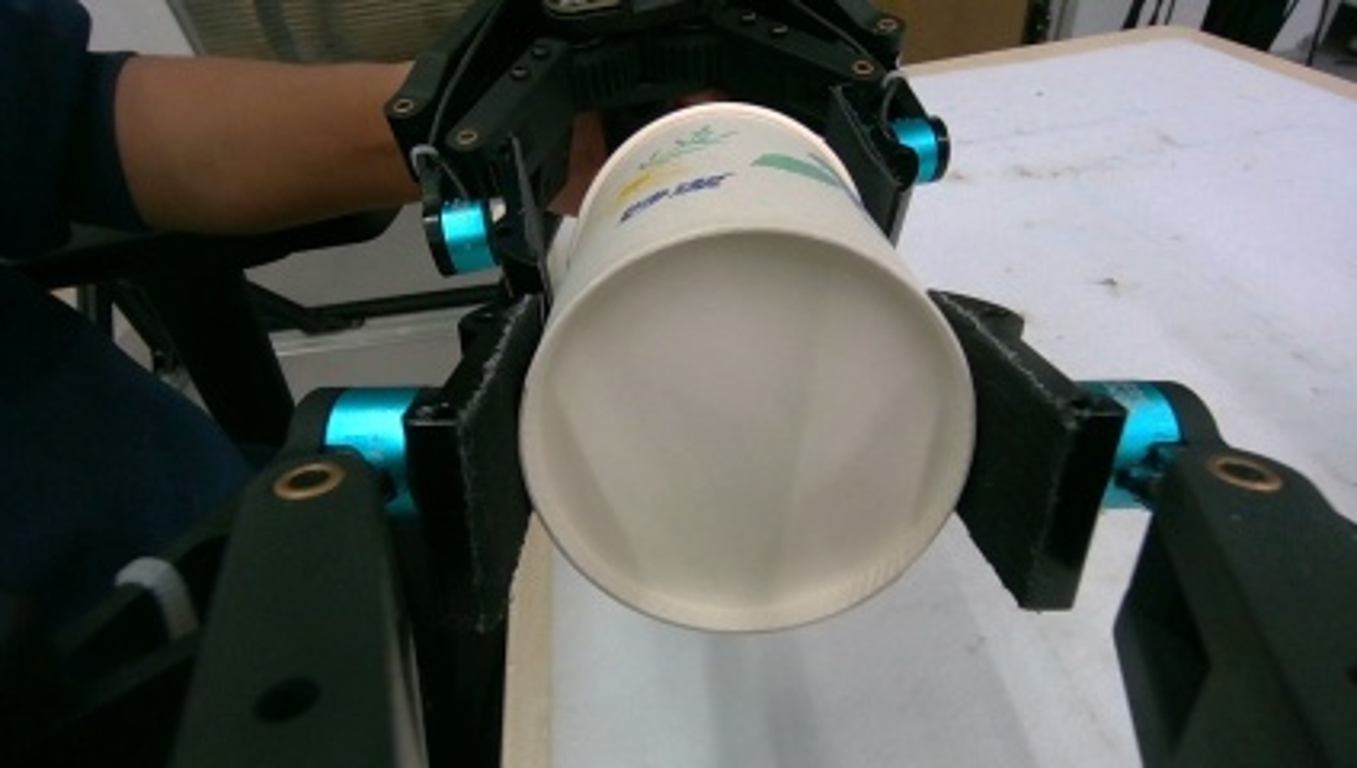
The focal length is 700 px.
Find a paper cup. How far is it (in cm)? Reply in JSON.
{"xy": [750, 408], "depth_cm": 8.2}
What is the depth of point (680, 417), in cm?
8.3
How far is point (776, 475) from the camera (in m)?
0.086
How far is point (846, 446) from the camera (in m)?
0.084
